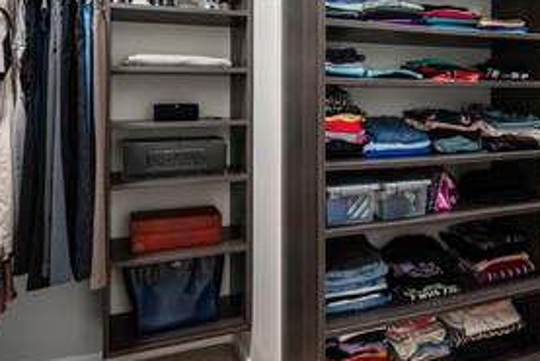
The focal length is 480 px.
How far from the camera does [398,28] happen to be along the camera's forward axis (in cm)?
157

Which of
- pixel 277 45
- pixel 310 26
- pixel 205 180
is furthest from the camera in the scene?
pixel 205 180

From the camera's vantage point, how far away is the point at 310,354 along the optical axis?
5.69ft

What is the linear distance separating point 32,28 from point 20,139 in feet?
1.42

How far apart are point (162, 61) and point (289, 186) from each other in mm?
795

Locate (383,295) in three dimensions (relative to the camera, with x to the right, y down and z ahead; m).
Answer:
(0.44, 0.41, 1.84)

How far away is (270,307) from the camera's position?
2090 mm

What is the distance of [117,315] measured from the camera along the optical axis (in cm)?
252

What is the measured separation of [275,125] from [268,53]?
1.01ft

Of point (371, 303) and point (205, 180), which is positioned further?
point (205, 180)

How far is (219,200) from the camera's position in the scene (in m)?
2.56

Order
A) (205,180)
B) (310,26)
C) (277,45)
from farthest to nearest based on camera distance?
(205,180)
(277,45)
(310,26)

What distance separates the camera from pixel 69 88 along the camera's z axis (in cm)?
206

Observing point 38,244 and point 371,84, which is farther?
point 38,244

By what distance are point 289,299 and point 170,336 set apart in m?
0.67

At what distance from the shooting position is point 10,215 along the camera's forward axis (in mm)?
2027

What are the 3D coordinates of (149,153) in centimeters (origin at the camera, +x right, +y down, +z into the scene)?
(-49, -14, 219)

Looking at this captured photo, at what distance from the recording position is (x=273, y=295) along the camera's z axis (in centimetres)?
204

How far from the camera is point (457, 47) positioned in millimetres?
2120

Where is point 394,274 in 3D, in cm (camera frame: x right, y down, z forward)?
(51, 36, 194)

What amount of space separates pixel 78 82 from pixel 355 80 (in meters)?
1.16

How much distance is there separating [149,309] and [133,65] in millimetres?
1055
